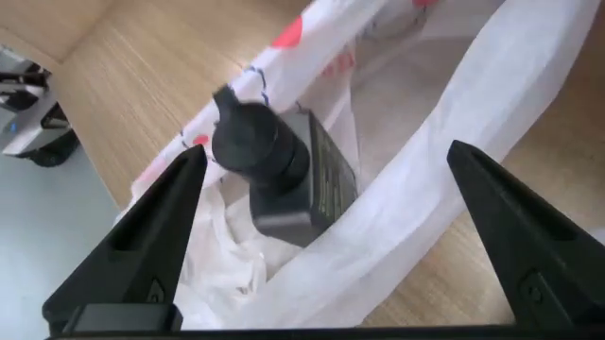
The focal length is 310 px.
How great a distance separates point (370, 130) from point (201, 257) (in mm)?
154

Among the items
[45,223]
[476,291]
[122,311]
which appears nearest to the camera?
[122,311]

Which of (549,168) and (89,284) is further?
(549,168)

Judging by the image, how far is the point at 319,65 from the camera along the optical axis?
220 mm

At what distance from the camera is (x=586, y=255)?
6.8cm

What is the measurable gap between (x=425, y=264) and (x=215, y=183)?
0.546 feet

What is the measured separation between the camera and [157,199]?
3.64 inches

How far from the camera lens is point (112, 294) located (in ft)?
0.210

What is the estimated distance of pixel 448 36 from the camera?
0.234m

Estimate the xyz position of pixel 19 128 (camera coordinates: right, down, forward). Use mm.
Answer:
(-1326, -191, 1442)

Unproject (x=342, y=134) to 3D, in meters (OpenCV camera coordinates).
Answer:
(0.032, -0.026, 0.233)

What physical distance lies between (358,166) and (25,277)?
5.558 feet

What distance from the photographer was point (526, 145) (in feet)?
0.669

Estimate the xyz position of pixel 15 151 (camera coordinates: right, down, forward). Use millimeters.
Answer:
(-1309, -82, 1405)

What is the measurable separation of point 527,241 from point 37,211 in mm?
1920

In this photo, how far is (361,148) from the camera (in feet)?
0.736

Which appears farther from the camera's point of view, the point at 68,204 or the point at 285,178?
the point at 68,204

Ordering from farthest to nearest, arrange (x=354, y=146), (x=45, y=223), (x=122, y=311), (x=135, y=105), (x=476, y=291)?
(x=45, y=223), (x=135, y=105), (x=354, y=146), (x=476, y=291), (x=122, y=311)

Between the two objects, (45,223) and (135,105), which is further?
(45,223)

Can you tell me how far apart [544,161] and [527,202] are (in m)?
0.146

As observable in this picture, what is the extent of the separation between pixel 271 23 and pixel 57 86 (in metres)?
0.335

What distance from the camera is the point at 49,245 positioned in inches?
52.84

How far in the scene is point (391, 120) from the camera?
0.735 ft
